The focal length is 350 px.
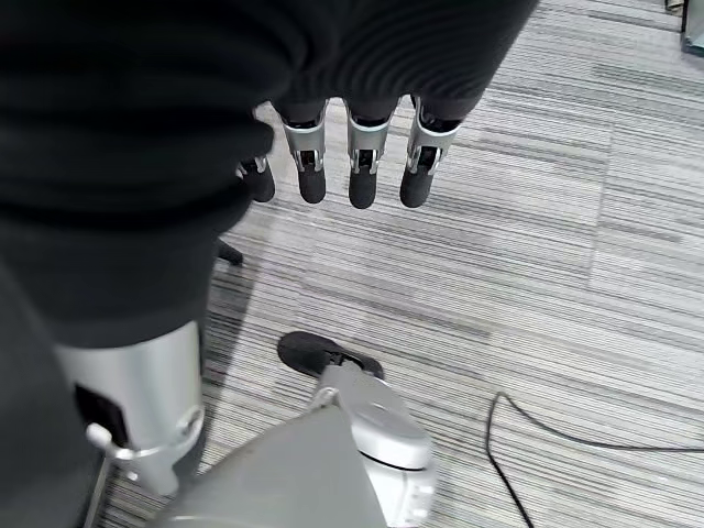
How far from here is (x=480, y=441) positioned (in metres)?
0.548

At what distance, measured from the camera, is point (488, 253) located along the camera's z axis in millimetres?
595

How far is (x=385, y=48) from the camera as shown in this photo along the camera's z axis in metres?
0.070

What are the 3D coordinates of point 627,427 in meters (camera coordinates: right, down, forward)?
(0.444, 0.224, 0.526)

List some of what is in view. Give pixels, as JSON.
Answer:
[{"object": "striped grey floor", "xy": [572, 276]}]

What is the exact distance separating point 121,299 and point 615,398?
0.689 meters

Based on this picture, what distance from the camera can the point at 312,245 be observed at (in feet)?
2.112

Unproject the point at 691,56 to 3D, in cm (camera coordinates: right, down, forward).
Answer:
(64.2, -40.4, 60.4)

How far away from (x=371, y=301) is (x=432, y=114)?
0.507 m

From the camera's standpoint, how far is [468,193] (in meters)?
0.617

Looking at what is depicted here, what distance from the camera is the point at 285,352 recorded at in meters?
0.601

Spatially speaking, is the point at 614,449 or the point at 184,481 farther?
the point at 614,449

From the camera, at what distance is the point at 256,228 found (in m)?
0.667

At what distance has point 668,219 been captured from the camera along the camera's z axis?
56.8 centimetres

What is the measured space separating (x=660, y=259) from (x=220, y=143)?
0.739m

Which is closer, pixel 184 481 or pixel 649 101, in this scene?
pixel 184 481

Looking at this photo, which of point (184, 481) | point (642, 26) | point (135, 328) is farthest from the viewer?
point (642, 26)
